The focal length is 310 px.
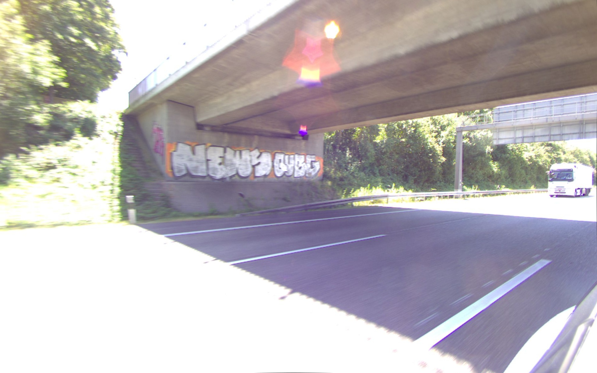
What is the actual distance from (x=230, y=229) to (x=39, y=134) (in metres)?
14.4

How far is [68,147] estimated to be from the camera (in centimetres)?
1630

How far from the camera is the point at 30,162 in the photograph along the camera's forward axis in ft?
45.4

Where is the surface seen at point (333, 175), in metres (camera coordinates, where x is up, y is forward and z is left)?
(0.65, 27.43, -3.44)

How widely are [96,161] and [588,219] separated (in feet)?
73.8

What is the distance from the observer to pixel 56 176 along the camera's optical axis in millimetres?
14190

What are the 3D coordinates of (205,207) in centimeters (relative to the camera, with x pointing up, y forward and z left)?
(-129, 1663, 479)

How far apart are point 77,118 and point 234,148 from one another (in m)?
9.72

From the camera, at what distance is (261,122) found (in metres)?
23.1

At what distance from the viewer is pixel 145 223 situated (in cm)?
1079

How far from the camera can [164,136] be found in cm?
1874

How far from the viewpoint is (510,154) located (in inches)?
2047

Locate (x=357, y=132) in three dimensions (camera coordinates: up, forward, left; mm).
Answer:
(5549, 35217, -7168)

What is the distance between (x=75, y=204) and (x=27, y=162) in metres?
3.72

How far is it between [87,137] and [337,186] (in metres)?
17.6

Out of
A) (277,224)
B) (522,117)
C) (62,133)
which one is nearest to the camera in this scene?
(277,224)

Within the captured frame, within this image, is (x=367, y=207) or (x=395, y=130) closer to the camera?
(x=367, y=207)

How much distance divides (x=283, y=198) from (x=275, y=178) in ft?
11.2

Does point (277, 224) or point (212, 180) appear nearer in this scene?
point (277, 224)

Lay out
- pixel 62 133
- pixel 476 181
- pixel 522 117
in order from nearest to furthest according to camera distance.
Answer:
1. pixel 62 133
2. pixel 522 117
3. pixel 476 181

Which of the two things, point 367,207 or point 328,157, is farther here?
point 328,157

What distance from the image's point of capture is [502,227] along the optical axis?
404 inches

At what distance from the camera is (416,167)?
111 ft
